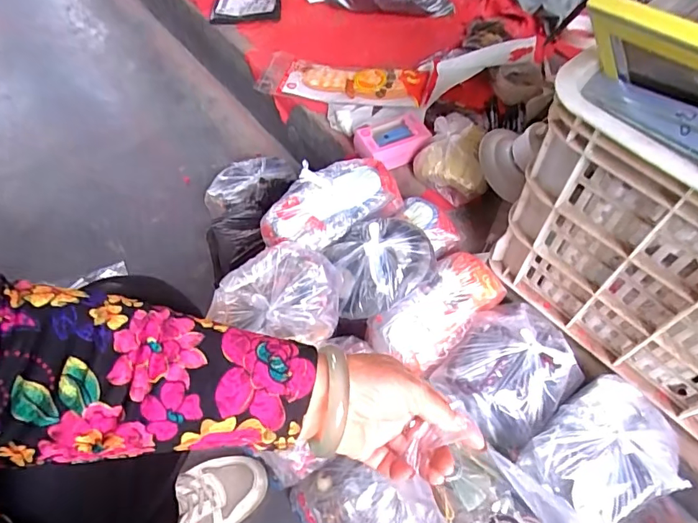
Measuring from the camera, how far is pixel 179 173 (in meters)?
1.080

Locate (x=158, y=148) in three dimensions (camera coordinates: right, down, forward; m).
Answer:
(-0.467, -0.277, 1.150)

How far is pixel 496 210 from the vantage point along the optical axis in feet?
2.344

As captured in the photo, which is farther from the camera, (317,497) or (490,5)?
(490,5)

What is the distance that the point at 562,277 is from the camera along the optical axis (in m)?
0.569

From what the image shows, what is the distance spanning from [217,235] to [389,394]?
54.4 centimetres

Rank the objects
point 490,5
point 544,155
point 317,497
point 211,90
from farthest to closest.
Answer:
point 211,90 > point 490,5 > point 317,497 > point 544,155

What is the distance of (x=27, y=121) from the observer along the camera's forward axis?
3.909 feet

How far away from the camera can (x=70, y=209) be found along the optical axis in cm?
99.1

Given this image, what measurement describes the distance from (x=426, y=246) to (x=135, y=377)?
40.7 centimetres

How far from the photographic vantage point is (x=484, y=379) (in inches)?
21.52

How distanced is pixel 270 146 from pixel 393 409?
82.7cm

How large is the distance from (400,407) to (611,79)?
341 mm

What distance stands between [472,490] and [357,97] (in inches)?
25.99

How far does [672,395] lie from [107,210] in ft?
3.364

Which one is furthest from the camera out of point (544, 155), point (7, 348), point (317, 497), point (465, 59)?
point (465, 59)

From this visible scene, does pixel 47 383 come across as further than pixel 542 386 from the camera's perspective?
No

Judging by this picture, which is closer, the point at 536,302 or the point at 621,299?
the point at 621,299

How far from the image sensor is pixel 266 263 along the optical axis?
57.3 cm

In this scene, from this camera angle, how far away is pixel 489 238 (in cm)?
69.5

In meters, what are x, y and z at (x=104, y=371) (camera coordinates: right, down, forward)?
(-0.146, 0.066, 0.279)

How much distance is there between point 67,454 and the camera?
291 millimetres

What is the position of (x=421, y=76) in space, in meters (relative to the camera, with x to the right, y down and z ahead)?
(0.130, -0.332, 0.861)
